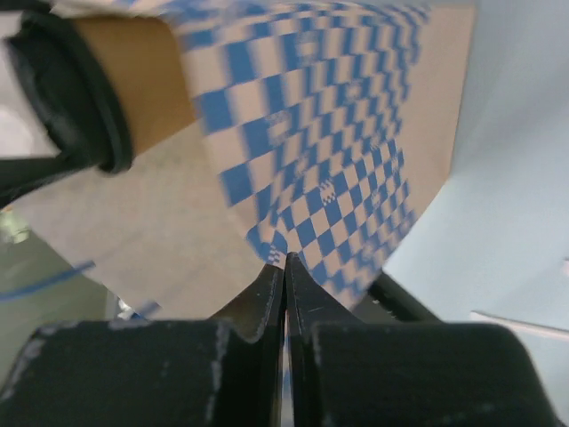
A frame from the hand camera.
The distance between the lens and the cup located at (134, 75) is 177 millimeters.
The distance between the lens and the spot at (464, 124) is 323 millimeters.
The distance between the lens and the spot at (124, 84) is 172 millimeters.
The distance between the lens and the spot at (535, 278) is 332 millimeters.
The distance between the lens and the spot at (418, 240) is 388 millimeters.
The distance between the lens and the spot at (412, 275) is 407 millimeters.
